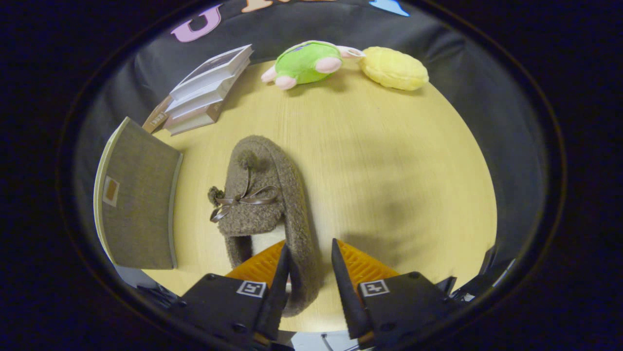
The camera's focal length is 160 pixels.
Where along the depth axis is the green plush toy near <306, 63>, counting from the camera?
It's about 219 millimetres away.
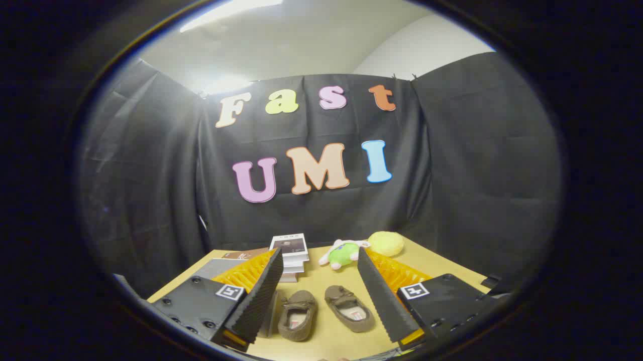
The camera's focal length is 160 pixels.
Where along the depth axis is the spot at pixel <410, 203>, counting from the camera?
It's about 1056 millimetres away.
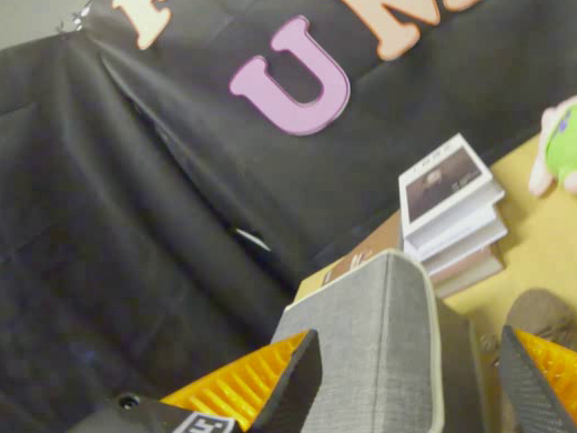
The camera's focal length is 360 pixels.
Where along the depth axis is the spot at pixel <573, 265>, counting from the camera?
It's about 348 millimetres away.
